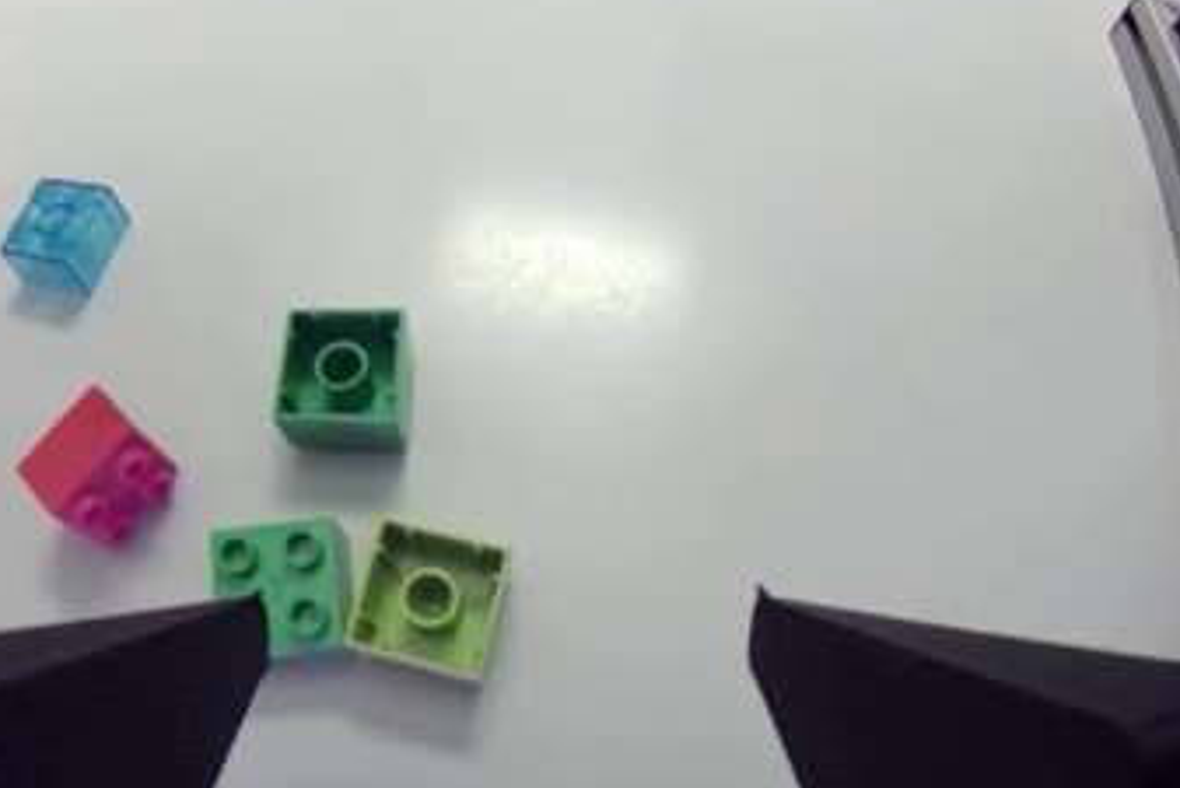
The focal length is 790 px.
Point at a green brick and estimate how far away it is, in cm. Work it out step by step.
Position in the image: (435, 579)
Edge pixels: (412, 662), (447, 537)
Size in pixels = √((447 - 412)² + (662 - 537)²) = 130 px
Real size ≈ 3.1 cm
Distance from the camera = focal length × real size / size in pixels = 790 × 3.1 / 130 = 18.8 cm
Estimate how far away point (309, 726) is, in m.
0.183
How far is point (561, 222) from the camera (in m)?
0.241
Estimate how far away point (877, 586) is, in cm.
19.6
